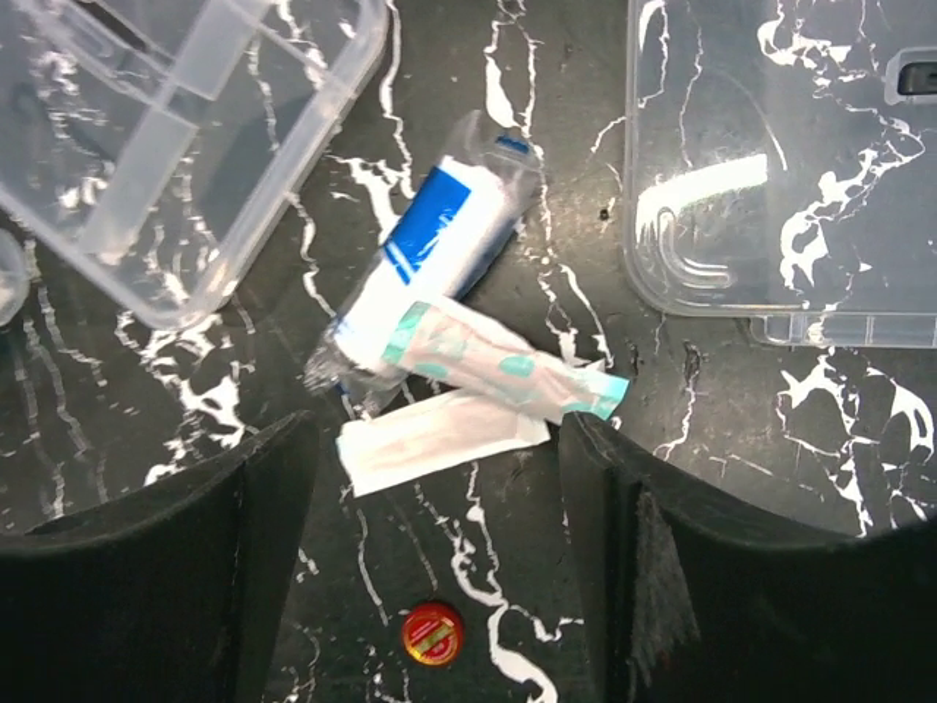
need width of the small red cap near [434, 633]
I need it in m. 0.026 metres
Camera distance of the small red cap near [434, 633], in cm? 24.3 centimetres
